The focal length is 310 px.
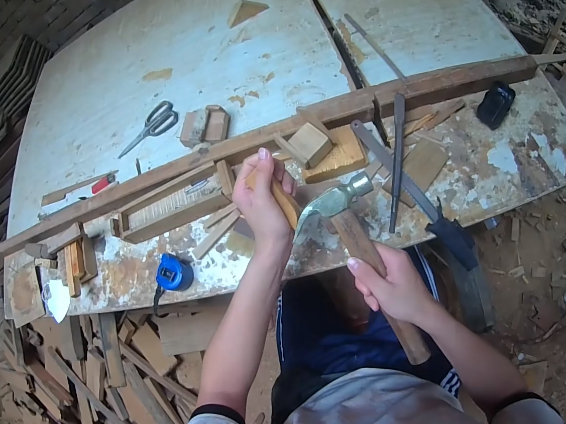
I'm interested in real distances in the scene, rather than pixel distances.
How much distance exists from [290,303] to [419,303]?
54.8 cm

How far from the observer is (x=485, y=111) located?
466 mm

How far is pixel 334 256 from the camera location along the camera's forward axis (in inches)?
19.16

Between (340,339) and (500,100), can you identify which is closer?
(500,100)

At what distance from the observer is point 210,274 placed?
1.750 feet

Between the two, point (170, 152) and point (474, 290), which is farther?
point (170, 152)

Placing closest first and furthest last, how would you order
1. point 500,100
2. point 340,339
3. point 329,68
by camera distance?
point 500,100, point 329,68, point 340,339

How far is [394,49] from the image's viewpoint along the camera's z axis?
0.568 m

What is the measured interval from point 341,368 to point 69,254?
63.3 cm

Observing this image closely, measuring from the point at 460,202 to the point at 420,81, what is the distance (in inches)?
8.77

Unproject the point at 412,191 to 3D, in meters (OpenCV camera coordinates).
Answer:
(0.209, -0.031, 0.469)

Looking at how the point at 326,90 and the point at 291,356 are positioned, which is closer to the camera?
the point at 326,90

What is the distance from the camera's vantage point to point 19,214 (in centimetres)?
77.4

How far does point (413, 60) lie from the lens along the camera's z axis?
1.782ft

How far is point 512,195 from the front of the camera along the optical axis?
0.424m

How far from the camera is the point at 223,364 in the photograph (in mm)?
390

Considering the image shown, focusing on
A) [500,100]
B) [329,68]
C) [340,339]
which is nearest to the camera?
[500,100]

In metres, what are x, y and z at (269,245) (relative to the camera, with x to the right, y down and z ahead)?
(-0.016, 0.041, 0.376)

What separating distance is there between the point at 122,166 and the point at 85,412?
1.553 metres

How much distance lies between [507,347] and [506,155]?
1.013m

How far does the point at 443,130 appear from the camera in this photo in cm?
48.7

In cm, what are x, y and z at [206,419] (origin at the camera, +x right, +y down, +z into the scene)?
(-9.9, 27.0, 32.6)

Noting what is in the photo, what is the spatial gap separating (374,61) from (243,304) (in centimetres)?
52.3
